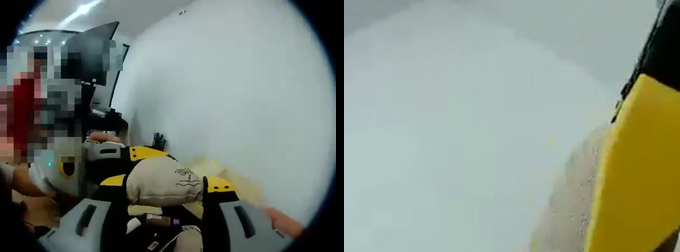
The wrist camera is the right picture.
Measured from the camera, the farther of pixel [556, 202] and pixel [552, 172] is pixel [552, 172].
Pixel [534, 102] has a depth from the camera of 84.2 centimeters.
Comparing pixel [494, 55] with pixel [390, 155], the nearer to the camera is pixel [390, 155].
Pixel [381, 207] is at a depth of 64.7 centimeters.
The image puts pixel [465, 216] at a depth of 62.3 centimeters.
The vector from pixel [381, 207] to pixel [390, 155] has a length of 16.0 centimeters.
